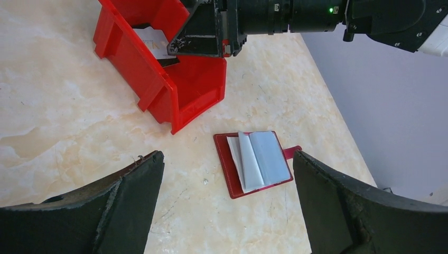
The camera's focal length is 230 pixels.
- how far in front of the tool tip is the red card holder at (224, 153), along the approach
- Still 0.12 m.
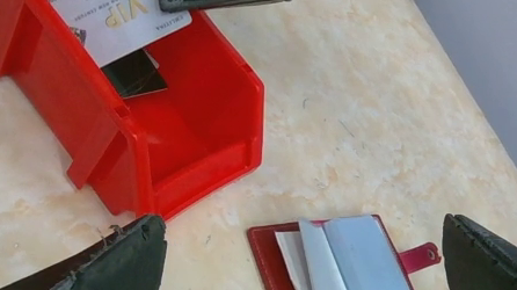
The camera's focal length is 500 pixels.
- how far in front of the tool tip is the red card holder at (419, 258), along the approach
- Still 0.15 m.
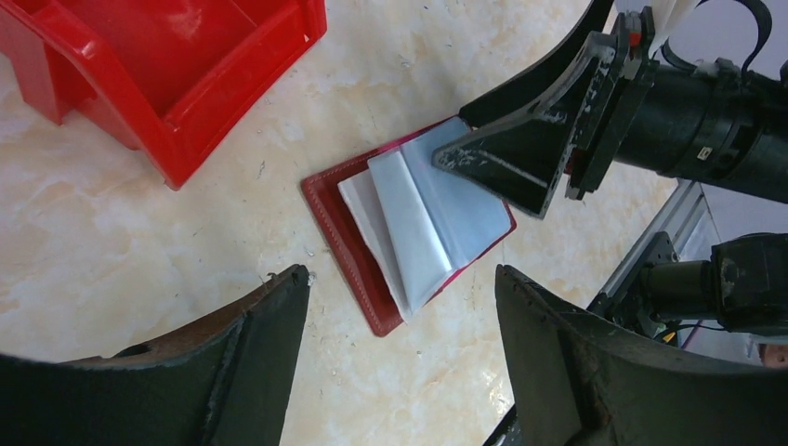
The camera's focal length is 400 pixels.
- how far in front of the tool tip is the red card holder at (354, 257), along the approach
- Still 0.05 m.
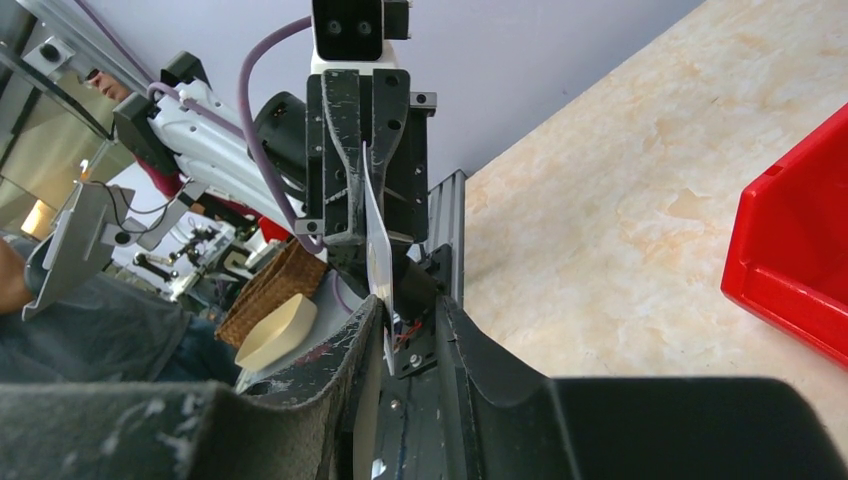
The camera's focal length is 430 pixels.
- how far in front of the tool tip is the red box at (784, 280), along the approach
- Still 0.05 m.
